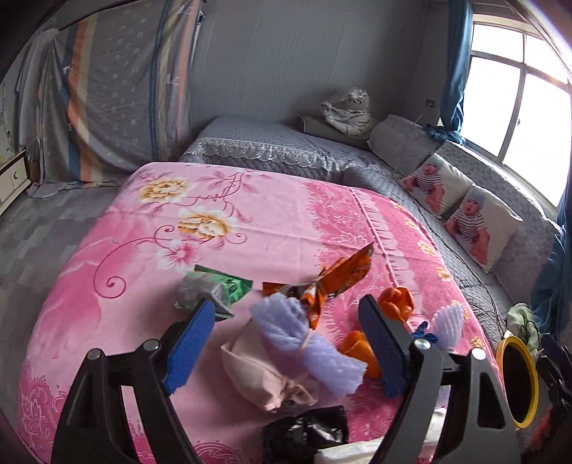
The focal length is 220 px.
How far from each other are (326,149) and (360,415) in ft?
5.246

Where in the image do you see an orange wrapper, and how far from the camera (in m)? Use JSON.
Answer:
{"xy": [339, 278], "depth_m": 0.244}

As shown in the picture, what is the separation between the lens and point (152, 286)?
22.3 centimetres

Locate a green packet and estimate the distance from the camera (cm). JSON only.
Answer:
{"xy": [228, 283], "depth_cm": 22.0}

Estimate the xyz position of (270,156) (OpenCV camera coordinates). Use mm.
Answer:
(-93, -497, 1196)

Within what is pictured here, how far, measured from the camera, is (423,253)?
15.86 inches

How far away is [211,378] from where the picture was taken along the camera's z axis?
0.546ft

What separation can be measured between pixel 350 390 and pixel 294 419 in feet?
0.208

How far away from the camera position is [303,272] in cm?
29.9

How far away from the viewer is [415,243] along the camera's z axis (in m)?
0.422

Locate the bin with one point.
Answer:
(518, 381)

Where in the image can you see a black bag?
(307, 432)

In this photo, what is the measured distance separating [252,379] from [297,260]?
188 millimetres

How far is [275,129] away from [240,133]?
0.458 m

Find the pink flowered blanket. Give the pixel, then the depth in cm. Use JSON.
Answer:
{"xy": [250, 221], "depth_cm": 36.0}

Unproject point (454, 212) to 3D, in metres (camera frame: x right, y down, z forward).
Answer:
(0.974, -0.176, 0.995)

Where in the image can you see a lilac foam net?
(304, 342)

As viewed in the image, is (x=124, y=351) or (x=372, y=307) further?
(x=124, y=351)

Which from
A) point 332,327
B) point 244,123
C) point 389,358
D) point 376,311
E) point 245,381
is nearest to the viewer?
point 389,358

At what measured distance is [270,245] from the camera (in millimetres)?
324

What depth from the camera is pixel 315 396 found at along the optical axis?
0.154m

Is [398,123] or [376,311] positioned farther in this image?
[398,123]

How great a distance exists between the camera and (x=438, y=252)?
46.7cm
